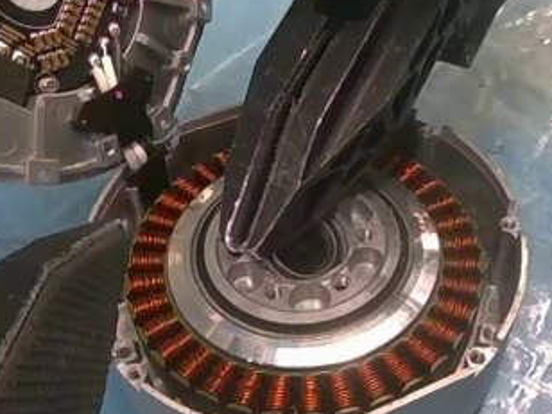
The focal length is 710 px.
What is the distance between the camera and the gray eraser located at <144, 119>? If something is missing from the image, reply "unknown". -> unknown
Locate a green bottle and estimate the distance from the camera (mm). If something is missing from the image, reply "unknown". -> unknown
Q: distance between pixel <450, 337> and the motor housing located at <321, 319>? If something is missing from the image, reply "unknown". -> 26 millimetres
